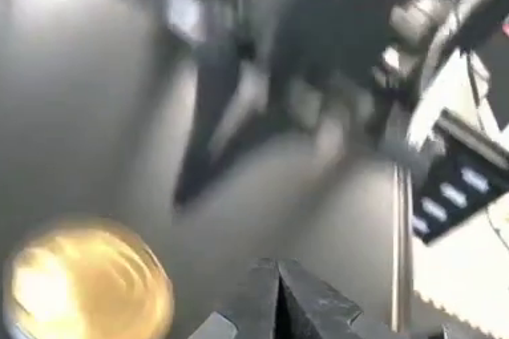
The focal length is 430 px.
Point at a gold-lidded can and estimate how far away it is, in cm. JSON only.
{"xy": [101, 333], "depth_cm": 25.5}
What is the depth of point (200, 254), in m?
0.333
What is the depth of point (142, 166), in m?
0.357
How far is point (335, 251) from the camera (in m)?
0.406
